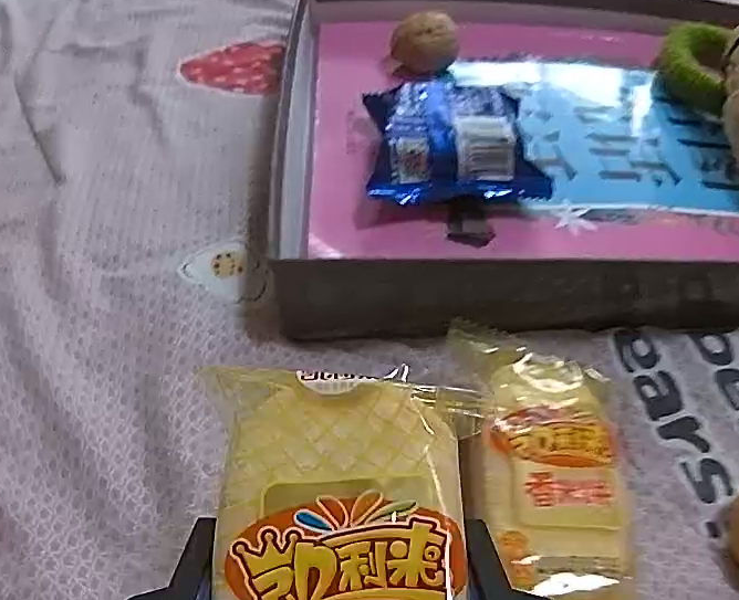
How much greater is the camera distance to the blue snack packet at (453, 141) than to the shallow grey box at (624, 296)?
~0.034 m.
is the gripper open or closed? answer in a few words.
open, around a snack packet
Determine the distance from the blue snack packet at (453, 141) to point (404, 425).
~0.168 m.
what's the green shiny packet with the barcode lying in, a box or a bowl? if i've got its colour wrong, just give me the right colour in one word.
blue
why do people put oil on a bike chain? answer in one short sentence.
oil cuts down friction and helps keep the chain from rusting.
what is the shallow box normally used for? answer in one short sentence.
it's used to hold or store things.
